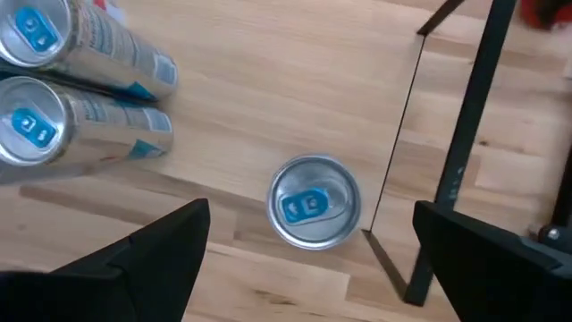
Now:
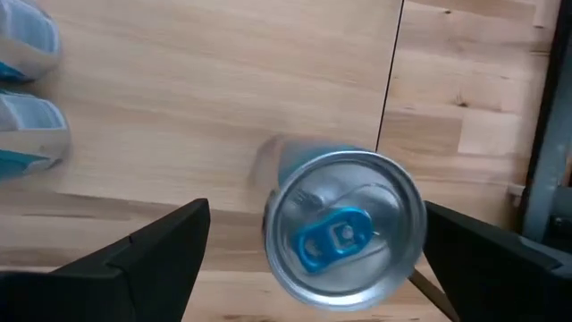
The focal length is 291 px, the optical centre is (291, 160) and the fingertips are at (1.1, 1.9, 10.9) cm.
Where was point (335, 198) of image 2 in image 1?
[311, 179]
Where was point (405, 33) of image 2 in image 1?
[428, 79]
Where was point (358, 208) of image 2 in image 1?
[321, 190]
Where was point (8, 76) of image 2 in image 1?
[147, 98]
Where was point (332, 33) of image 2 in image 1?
[358, 78]
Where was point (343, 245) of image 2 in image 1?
[310, 210]
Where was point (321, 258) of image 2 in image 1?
[297, 215]
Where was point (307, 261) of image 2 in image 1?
[289, 216]
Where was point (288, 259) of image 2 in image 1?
[279, 215]
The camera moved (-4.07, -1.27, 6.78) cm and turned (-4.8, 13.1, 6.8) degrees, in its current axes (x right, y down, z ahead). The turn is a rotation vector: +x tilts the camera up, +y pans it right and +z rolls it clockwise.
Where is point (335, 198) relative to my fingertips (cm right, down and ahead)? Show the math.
Match in image 1: (311, 179)
Lens distortion: small
Corrected for the turn = (311, 179) rotated by (4.8, -13.1, -6.8) degrees = (245, 156)
Shift in x = 245 - 335 = -90 px
Pixels from centre = 245 - 291 = -46 px
Depth = (focal length * move right - pixels from centre * move ahead) / shift = (291 * (-4.07) - (-46) * 6.78) / (-90) = (-1184.37 - (-311.88)) / (-90) = -872.49 / (-90) = 9.7 cm
Right of the camera = (x - centre x) * depth / focal length = (335 - 291) * 9.7 / 291 = 1.5 cm
Down from the camera = (y - centre y) * depth / focal length = (198 - 160) * 9.7 / 291 = 1.3 cm
From the fingertips = (right, down, depth) - fingertips = (1.5, 1.3, 9.7) - (1.1, 1.9, 10.9) = (0.4, -0.6, -1.2) cm
Would closing now pinch that exact spot? maybe
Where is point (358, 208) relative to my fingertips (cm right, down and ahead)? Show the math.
Match in image 1: (321, 190)
Lens distortion: small
Corrected for the turn = (321, 190) rotated by (4.8, -13.1, -6.8) degrees = (256, 166)
Shift in x = 256 - 358 = -102 px
Pixels from centre = 256 - 291 = -35 px
Depth = (focal length * move right - pixels from centre * move ahead) / shift = (291 * (-4.07) - (-35) * 6.78) / (-102) = (-1184.37 - (-237.3)) / (-102) = -947.07 / (-102) = 9.3 cm
Right of the camera = (x - centre x) * depth / focal length = (358 - 291) * 9.3 / 291 = 2.1 cm
Down from the camera = (y - centre y) * depth / focal length = (208 - 160) * 9.3 / 291 = 1.5 cm
From the fingertips = (right, down, depth) - fingertips = (2.1, 1.5, 9.3) - (1.1, 1.9, 10.9) = (1.0, -0.4, -1.6) cm
Would closing now pinch that exact spot? yes
